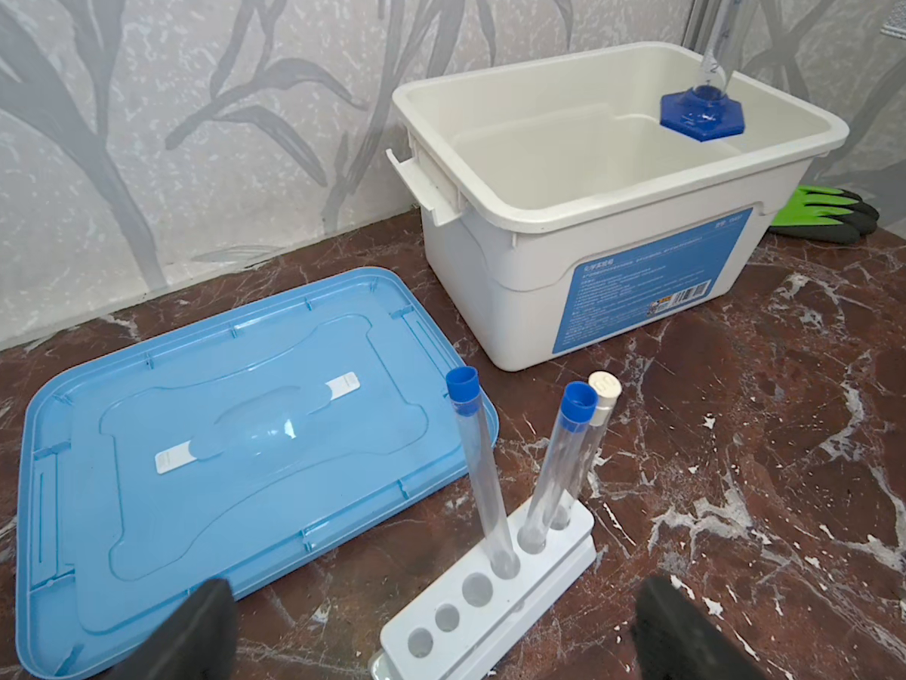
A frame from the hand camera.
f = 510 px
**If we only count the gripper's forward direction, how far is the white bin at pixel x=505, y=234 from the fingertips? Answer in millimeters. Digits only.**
269

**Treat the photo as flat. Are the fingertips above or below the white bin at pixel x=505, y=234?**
below

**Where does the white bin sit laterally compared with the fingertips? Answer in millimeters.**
51 to the right

